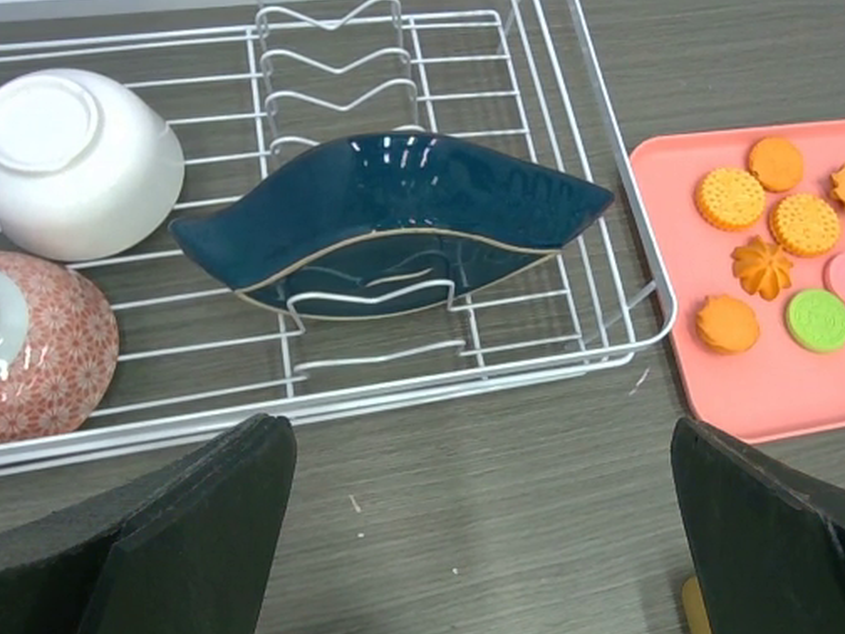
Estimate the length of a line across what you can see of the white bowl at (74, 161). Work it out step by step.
Actual size: about 10.1 cm
Edges: (2, 232), (138, 97)
Apparent size = sqrt((138 - 2)^2 + (232 - 97)^2) = 192 px
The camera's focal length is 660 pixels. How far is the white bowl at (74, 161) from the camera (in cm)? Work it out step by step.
Depth = focal length * actual size / apparent size = 660 * 10.1 / 192 = 34.7 cm
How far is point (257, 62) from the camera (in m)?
0.447
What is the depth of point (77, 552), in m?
0.073
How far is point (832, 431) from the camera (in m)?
0.415
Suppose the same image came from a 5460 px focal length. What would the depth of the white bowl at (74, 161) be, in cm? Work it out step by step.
Depth = focal length * actual size / apparent size = 5460 * 10.1 / 192 = 287.2 cm
